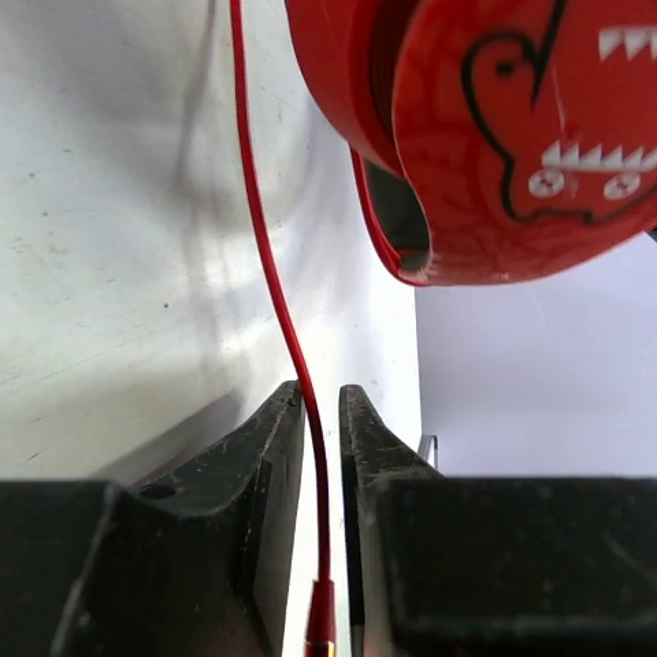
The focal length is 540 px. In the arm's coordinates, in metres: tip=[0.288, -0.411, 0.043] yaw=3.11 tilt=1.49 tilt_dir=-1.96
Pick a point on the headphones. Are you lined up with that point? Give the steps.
Headphones: at (529, 133)
Spot straight below the gripper: (243, 397)
Offset right in the image ≈ -0.081 m, after correcting for the viewing angle (in raw pixels, the point is right of the landing spot)
Offset up in the image ≈ 0.015 m
Image right, in the arm's axes = (cos(yaw), sin(yaw)) = (cos(3.11), sin(3.11)) = (-1.000, 0.032)
Image up, in the arm's axes = (-sin(yaw), cos(yaw)) = (-0.032, -1.000)
Move = offset right × image right + offset up × image up = -0.081 × (-1.000, 0.032) + 0.015 × (-0.032, -1.000) = (0.081, -0.018) m
Target = tip + move = (0.288, -0.411) + (0.081, -0.018) = (0.369, -0.429) m
Length of the move = √(0.081² + (-0.018)²) = 0.083 m
Lined up (within 0.02 m)? 0.083 ≥ 0.02, so no
